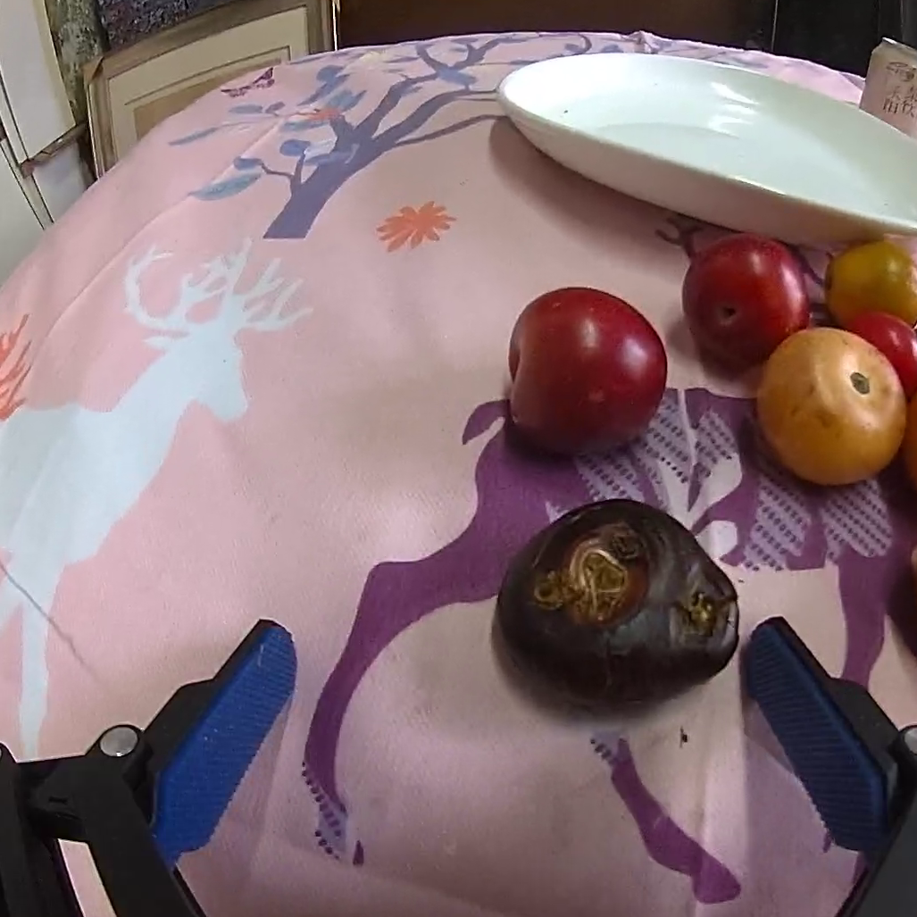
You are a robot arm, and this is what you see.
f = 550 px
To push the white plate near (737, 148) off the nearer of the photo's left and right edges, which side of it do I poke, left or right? left
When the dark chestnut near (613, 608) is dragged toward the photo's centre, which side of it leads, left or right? left
